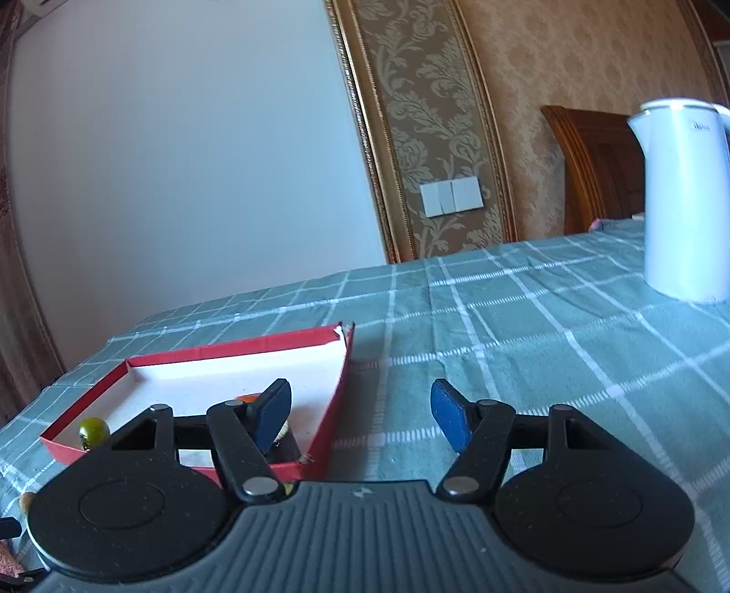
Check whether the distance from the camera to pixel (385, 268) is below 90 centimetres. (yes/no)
yes
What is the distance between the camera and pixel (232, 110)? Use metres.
Depth: 0.794 metres.
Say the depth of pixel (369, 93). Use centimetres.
It's roughly 76.9 centimetres from the lens.
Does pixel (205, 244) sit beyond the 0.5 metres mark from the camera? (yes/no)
yes
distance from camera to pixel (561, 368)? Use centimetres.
24.4 centimetres from the camera.
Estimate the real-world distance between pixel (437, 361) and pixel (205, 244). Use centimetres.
roughly 81.4 centimetres
